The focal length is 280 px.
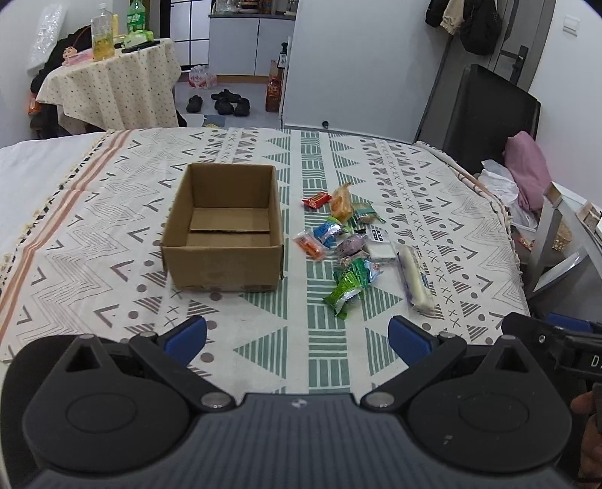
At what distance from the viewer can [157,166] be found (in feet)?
1.926

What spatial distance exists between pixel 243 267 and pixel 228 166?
195 millimetres

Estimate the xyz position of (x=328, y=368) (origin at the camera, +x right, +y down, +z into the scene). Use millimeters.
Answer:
(39, 152, 336)

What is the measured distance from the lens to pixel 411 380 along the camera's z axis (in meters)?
0.066

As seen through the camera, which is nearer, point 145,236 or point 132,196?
point 145,236

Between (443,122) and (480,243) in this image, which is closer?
(480,243)

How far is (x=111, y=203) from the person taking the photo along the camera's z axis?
48.4cm

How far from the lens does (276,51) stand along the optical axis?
7.048 feet

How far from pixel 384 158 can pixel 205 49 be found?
114.75 inches

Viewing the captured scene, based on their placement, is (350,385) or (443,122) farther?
(443,122)

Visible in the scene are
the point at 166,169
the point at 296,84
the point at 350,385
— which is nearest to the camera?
the point at 350,385

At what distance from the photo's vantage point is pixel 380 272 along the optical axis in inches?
16.10

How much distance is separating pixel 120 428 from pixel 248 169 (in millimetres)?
444

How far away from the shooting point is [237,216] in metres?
0.484

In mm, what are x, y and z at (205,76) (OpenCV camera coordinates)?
(-853, -1601, 2105)

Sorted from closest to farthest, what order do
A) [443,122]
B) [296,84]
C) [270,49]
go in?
[443,122]
[296,84]
[270,49]

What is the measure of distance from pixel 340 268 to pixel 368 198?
22.8 cm

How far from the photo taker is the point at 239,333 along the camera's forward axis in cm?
34.9

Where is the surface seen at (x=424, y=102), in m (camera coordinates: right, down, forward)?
(0.815, -0.959, 1.496)

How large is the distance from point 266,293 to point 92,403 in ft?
1.144

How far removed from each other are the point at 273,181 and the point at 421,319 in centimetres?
31.9

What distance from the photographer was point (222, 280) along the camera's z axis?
354mm

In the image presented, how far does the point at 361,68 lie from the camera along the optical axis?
137.9cm
